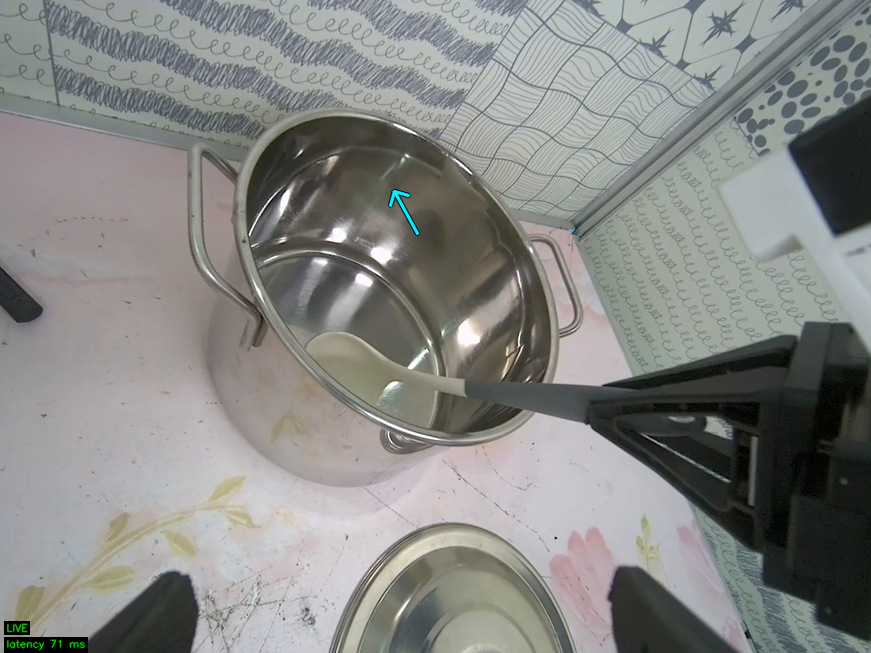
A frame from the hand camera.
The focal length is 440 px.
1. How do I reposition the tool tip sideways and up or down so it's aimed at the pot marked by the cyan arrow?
0.7 cm to the left, then 2.2 cm up
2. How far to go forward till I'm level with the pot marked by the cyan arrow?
38.3 cm
